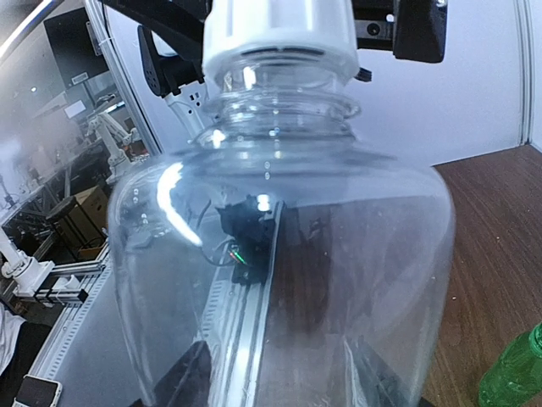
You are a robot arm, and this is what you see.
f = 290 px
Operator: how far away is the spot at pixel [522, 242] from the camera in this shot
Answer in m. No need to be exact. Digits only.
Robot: 0.36
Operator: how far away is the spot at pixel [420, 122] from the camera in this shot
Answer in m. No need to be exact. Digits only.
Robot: 0.61
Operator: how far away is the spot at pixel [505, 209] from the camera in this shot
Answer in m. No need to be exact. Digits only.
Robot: 0.43
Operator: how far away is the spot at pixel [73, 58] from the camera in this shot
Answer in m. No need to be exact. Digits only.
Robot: 0.62
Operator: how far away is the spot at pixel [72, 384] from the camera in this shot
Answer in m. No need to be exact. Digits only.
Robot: 0.39
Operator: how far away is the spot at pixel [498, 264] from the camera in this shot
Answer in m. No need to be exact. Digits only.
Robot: 0.35
